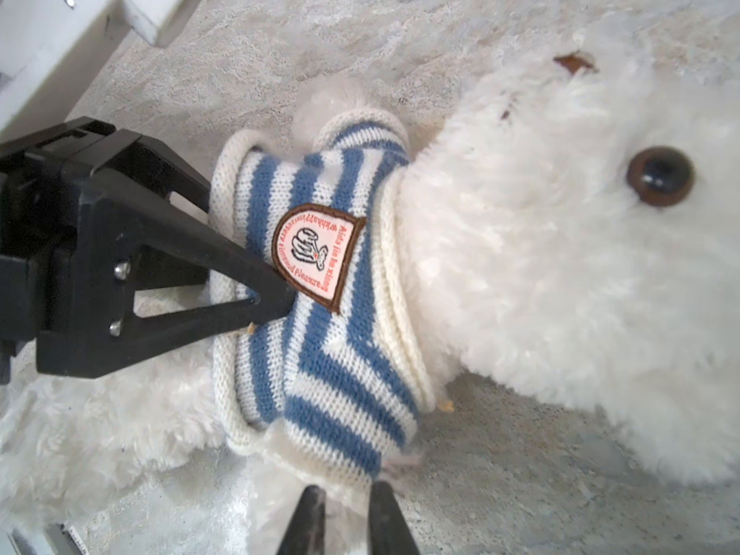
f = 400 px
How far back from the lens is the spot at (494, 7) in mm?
280 mm
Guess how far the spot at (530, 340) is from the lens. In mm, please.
126 mm
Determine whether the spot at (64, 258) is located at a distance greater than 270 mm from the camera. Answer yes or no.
No
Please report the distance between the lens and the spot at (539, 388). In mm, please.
133 mm
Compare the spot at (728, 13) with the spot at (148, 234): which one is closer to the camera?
The spot at (148, 234)
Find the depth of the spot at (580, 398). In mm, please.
127 mm
